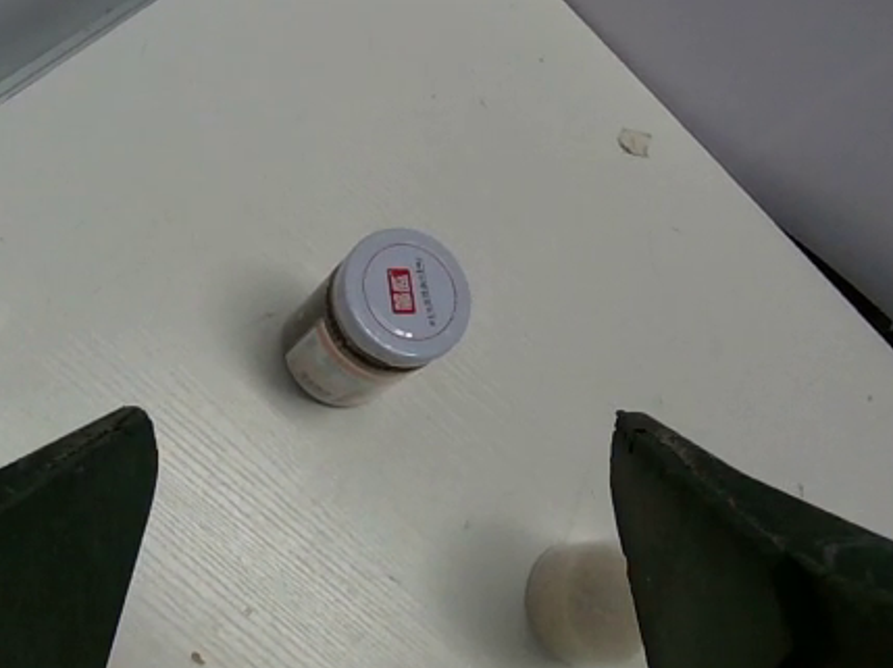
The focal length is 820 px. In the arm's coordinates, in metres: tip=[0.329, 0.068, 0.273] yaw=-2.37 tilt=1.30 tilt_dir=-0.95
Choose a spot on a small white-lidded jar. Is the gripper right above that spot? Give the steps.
Small white-lidded jar: at (390, 309)
Spot straight below the gripper: (137, 563)
Gap right in the image ≈ 0.076 m
Gap up in the image ≈ 0.100 m
Image right, in the arm's axes = (cos(yaw), sin(yaw)) = (cos(-2.37), sin(-2.37)) = (-0.717, -0.697)
Image up, in the arm's axes = (-sin(yaw), cos(yaw)) = (0.697, -0.717)
Move = gap right * image right + gap up * image up = 0.076 * (-0.717, -0.697) + 0.100 * (0.697, -0.717) = (0.015, -0.125) m
New position = tip + move = (0.329, 0.068) + (0.015, -0.125) = (0.344, -0.057) m
Distance to move = sqrt(0.015^2 + (-0.125)^2) = 0.126 m
Lined up (within 0.02 m)? 0.126 >= 0.02, so no
